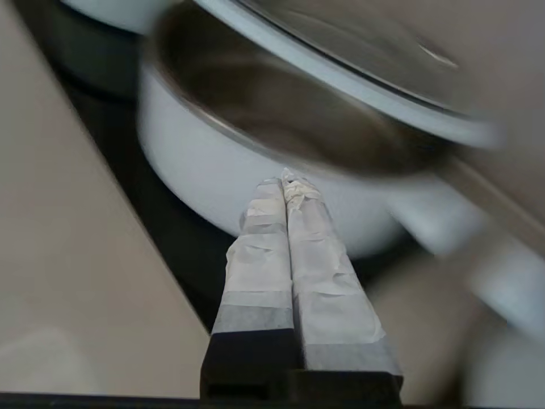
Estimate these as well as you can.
> Please tell me the depth of the pot wall seen at (195, 165) as seen from the camera. In centimeters, please. Roughly is fine.
30 centimeters
> Please tell me the depth of the point at (1, 53) as seen from the camera. In centimeters, please. Roughly is fine.
41 centimeters
> Please tell me the depth of the point at (507, 216) as seen from the camera. In centimeters, please. Roughly is fine.
48 centimeters
> Please tell me the depth of the point at (120, 57) as seen from the camera. In centimeters, please. Roughly is fine.
47 centimeters
> Please tell me the depth of the point at (491, 199) as seen from the camera. In centimeters, please. Roughly is fine.
49 centimeters
> Please tell me the depth of the point at (81, 280) as seen from the camera. In centimeters, please. Roughly is fine.
26 centimeters
> Not the pixel distance, the real one: how far is the pot wall seen at (195, 165) from the point at (507, 216)? In centimeters, please. Roughly is fine.
41 centimeters
> I'm wondering how far the point at (154, 236) is from the point at (1, 53). In centimeters, please. Roughly is fine.
31 centimeters
